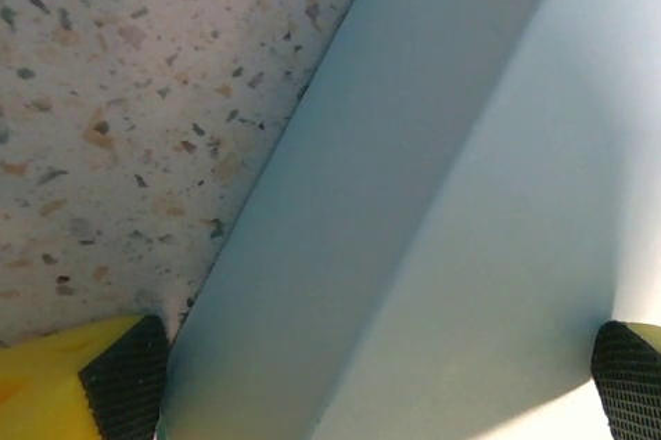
Prompt: What is the fingertip distance to the box at (x=488, y=165) (cm)? Leave out the unit.
Response: 4.3

